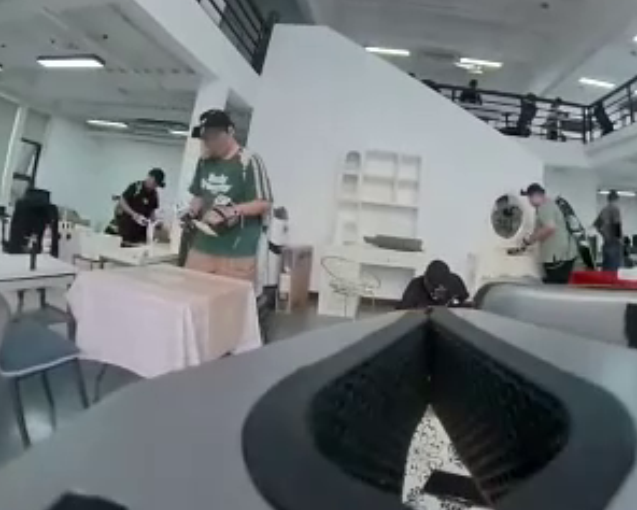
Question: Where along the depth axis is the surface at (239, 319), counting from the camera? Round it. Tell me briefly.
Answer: Roughly 1.8 m.

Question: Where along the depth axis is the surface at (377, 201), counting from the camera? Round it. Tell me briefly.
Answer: Roughly 3.7 m.

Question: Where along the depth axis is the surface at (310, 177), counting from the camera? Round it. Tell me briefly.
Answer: Roughly 3.8 m.

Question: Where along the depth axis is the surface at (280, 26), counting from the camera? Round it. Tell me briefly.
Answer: Roughly 3.9 m.

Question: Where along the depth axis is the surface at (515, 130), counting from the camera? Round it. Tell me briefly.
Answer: Roughly 4.9 m.

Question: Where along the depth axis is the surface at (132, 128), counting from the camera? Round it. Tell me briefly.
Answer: Roughly 5.4 m.

